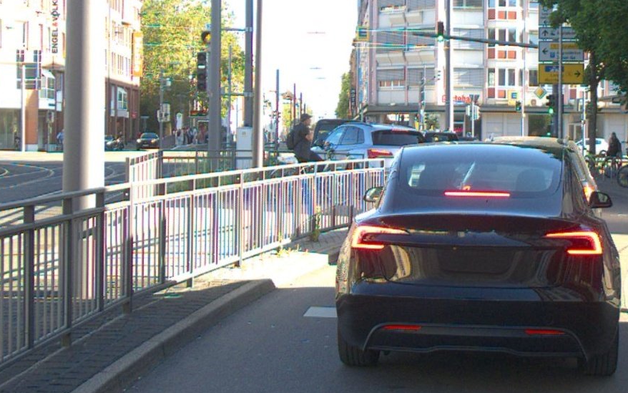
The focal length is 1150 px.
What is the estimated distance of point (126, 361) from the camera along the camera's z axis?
722cm

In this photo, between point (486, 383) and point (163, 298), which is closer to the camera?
point (486, 383)

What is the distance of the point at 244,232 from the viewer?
38.6ft

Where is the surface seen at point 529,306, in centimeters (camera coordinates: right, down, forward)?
(127, 62, 677)

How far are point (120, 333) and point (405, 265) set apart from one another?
2.35 meters

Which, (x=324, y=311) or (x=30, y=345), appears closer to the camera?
(x=30, y=345)

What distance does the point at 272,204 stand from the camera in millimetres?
12680

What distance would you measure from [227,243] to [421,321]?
4.63 meters

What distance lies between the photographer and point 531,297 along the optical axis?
6.75 metres

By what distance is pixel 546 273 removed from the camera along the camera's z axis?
6874mm

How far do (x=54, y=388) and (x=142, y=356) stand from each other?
105cm

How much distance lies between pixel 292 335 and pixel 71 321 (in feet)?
6.17

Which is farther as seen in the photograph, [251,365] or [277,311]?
[277,311]

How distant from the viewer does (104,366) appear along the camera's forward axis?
707cm

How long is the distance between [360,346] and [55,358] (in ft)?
6.17

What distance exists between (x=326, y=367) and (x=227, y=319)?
1.84 meters

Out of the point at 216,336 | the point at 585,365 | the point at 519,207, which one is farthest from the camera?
the point at 216,336

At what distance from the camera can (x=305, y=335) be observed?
28.9 feet

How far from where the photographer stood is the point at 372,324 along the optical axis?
7.14 m

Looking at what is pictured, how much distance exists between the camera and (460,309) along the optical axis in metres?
6.79

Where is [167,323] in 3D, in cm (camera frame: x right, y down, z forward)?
(-106, 88, 857)

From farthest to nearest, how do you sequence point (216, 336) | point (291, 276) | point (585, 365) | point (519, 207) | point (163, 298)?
point (291, 276) → point (163, 298) → point (216, 336) → point (585, 365) → point (519, 207)

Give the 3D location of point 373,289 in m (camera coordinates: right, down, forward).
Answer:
(0.36, 0.54, 7.06)
